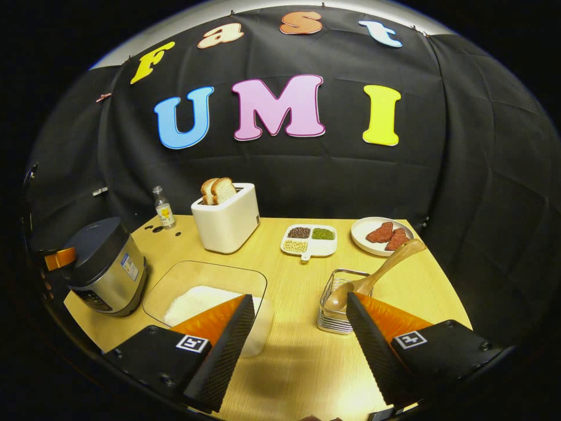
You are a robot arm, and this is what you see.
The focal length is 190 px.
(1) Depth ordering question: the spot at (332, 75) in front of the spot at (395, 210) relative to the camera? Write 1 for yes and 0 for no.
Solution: 1
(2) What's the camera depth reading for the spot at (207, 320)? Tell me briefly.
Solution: The depth is 9.5 cm.
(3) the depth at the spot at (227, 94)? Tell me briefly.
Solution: Maybe 60.6 cm.
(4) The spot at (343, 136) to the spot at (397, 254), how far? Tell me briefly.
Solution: Roughly 58.7 cm.
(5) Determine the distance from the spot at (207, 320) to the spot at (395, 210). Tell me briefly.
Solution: They're about 88.6 cm apart.
